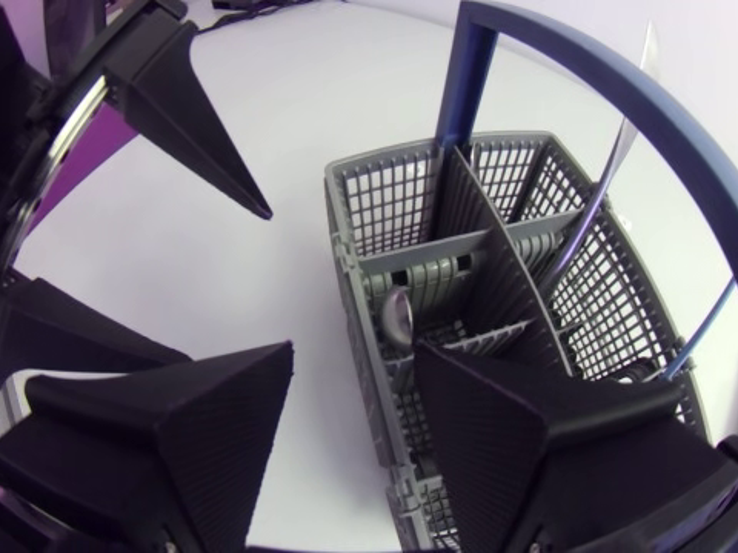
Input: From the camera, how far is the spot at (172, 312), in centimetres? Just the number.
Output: 26.9
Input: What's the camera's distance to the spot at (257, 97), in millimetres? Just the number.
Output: 423
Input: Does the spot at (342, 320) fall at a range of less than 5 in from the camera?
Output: nope
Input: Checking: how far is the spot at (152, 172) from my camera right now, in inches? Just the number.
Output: 14.2
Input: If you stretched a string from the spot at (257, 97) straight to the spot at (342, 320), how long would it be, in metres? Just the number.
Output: 0.350
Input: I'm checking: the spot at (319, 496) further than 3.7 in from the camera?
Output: yep
